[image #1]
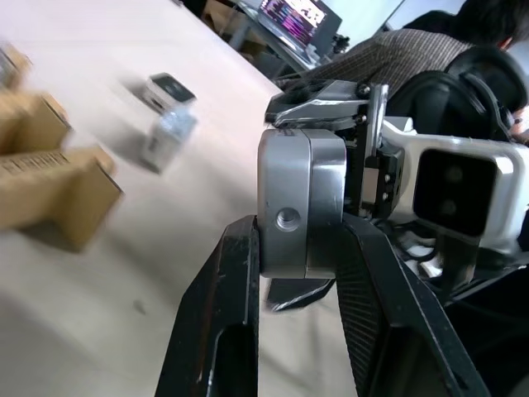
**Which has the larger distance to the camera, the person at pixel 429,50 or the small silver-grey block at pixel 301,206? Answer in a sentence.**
The person sits farther back.

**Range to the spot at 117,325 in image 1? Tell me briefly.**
15.8 centimeters.

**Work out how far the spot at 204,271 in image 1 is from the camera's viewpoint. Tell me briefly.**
Depth: 7.3 centimeters.

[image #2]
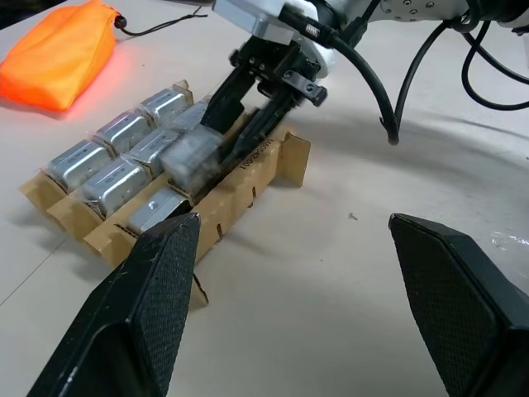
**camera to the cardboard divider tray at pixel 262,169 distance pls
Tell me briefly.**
Roughly 26.2 centimeters from the viewpoint.

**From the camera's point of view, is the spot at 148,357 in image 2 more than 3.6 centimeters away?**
yes

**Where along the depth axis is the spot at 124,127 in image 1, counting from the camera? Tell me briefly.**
Roughly 26.9 centimeters from the viewpoint.

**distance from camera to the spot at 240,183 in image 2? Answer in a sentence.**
The camera is 24.6 centimeters from the spot at 240,183 in image 2.

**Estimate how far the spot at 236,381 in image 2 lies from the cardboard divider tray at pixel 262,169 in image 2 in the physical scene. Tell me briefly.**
Estimated: 15.0 centimeters.

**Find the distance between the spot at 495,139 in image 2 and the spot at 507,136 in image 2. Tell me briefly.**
Estimated: 1.6 centimeters.

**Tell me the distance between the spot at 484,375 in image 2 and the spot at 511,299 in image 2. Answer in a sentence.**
It comes to 1.6 centimeters.

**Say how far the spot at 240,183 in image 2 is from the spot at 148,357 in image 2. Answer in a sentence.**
That's roughly 18.9 centimeters.

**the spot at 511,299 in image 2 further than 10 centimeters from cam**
no

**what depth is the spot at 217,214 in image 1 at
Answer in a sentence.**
It's 26.7 centimeters away.

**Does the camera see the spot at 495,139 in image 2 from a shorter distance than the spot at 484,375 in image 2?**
no

